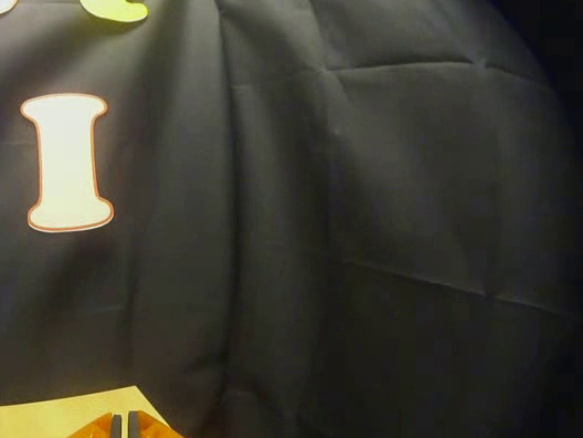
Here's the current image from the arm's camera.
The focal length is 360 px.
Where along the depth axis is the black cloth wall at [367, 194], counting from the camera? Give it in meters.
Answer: 0.632 m.
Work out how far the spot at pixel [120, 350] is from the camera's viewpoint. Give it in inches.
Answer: 25.2 in.
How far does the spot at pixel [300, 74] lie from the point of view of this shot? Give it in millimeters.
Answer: 686 mm.
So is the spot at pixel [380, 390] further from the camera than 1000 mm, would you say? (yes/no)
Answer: No.
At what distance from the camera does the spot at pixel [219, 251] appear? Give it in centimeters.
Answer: 77.2 cm.
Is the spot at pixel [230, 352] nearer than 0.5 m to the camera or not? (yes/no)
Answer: No.
